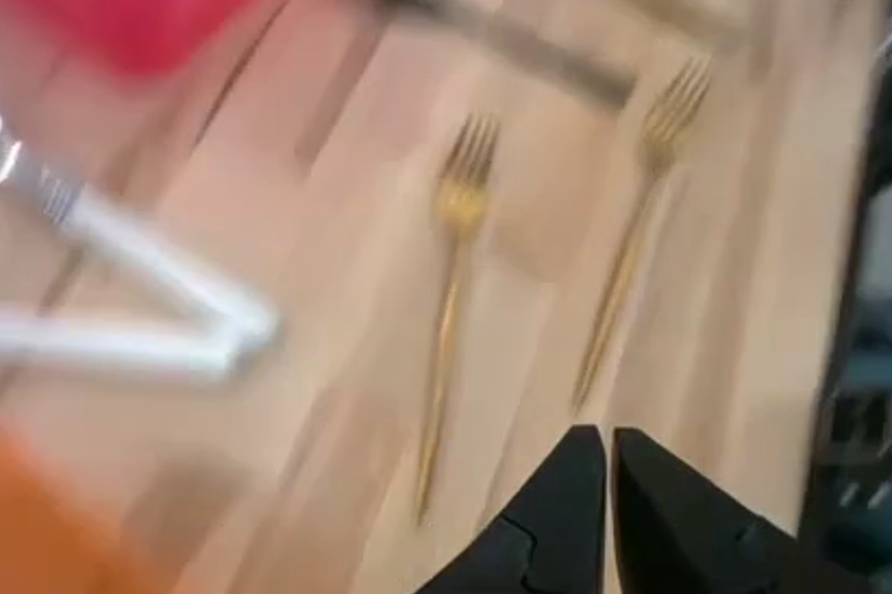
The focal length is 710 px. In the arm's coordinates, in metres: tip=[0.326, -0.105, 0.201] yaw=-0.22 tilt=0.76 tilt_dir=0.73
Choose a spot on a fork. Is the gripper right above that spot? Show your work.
Fork: pixel (671, 118)
Spot straight below the gripper: (324, 487)
Offset right in the picture ≈ 0.185 m
Offset up in the picture ≈ 0.218 m
Picture right, in the arm's axes = (cos(yaw), sin(yaw)) = (cos(-0.22), sin(-0.22)) = (0.976, -0.218)
Picture up, in the arm's axes = (-sin(yaw), cos(yaw)) = (0.218, 0.976)
Move = offset right × picture right + offset up × picture up = 0.185 × (0.976, -0.218) + 0.218 × (0.218, 0.976) = (0.228, 0.172) m
New position = tip + move = (0.326, -0.105) + (0.228, 0.172) = (0.554, 0.067) m
Length of the move = √(0.228² + 0.172²) = 0.286 m
Lined up (within 0.02 m)? 0.286 ≥ 0.02, so no
